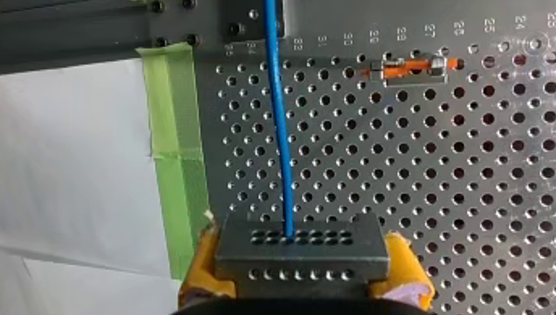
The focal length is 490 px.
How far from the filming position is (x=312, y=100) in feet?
1.29

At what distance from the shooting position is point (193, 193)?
1.463 ft

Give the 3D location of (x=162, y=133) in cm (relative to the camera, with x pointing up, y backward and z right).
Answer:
(2.2, -44.5, -10.4)

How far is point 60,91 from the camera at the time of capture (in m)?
0.48

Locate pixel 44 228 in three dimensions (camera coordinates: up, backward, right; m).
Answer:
(-0.076, -0.528, -0.249)

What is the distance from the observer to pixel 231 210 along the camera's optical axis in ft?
1.43

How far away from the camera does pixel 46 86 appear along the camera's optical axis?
18.99 inches

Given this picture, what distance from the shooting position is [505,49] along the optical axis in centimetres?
34.1

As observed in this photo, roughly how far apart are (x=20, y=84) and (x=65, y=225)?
0.15m

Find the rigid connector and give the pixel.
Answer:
(303, 244)

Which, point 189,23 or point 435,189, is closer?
point 435,189

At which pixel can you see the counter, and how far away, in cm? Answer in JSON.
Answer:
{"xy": [514, 214], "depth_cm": 35.6}

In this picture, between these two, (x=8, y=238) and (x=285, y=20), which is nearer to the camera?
(x=285, y=20)

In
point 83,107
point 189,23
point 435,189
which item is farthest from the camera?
point 83,107

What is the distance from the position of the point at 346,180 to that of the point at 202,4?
0.19 m

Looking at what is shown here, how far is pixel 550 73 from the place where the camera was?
33.2 cm

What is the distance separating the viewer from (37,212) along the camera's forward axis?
1.726ft

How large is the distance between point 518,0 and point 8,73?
18.18 inches

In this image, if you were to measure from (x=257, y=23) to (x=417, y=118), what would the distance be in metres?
0.15
